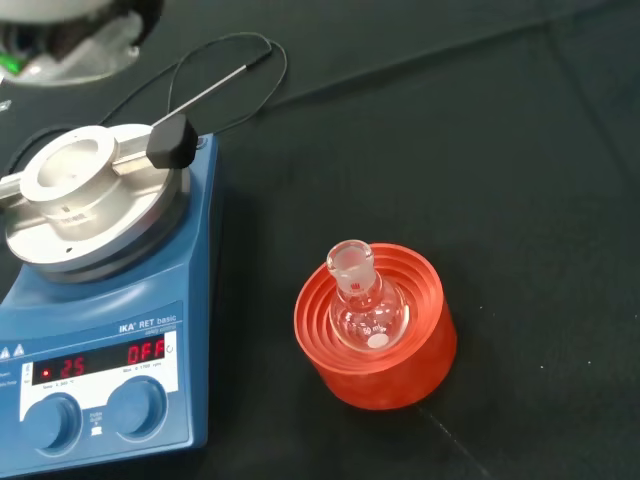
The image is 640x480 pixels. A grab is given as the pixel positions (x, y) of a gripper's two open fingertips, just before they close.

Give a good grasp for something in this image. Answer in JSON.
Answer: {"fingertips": [[121, 453], [150, 365]]}

